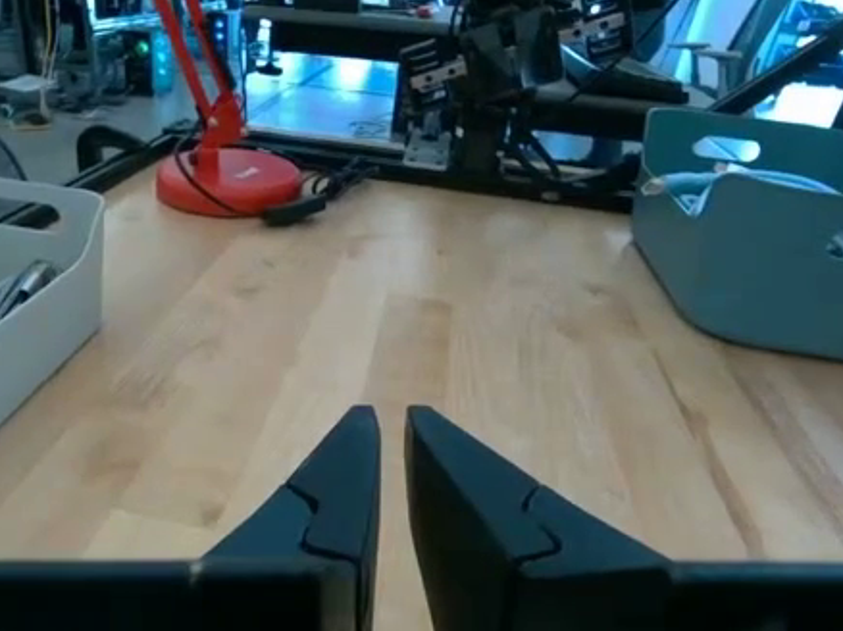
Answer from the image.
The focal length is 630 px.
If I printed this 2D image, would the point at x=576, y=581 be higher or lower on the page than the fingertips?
Lower.
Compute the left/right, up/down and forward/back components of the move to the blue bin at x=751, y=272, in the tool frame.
0.282 metres to the right / 0.062 metres down / 0.320 metres forward.
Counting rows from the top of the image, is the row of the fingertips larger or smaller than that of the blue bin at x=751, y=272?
Larger.
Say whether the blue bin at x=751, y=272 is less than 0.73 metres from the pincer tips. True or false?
True.
